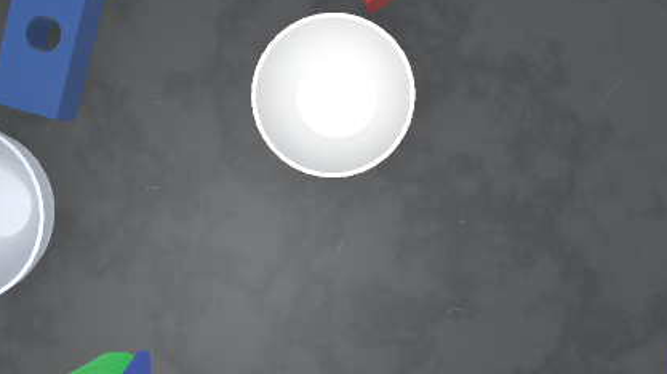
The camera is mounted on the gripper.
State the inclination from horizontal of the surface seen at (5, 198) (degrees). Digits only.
0
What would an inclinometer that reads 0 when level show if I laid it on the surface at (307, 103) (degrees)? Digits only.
0
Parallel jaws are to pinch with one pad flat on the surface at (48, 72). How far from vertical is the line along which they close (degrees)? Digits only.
0
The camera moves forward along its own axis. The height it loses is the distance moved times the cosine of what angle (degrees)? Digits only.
8
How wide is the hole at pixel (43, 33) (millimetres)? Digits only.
27
